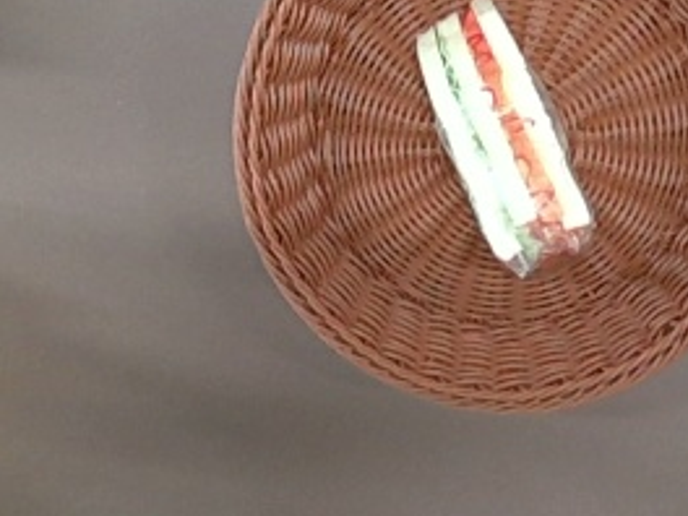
**Question:** In this picture, how far from the camera is the sandwich at pixel x=501, y=134?
**Answer:** 488 mm.

**Question:** distance camera the surface at x=165, y=82
**Answer:** 607 mm.

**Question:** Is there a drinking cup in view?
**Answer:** No, there is no drinking cup in view.

**Question:** Depth check: which is nearer the camera, the surface at x=194, y=491 or the surface at x=389, y=40?
**Answer:** The surface at x=389, y=40.

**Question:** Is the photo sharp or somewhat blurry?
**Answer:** The photo is somewhat blurry, with soft detail throughout.

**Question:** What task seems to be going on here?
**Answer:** It looks like a task of picking up a wrapped sandwich from a basket or placing it there.

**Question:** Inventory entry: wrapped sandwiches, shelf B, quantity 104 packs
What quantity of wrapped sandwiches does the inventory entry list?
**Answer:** The entry lists 104 packs.

**Question:** The sandwich at pixel x=501, y=134 to the surface at x=470, y=504, how far?
**Answer:** 265 mm.

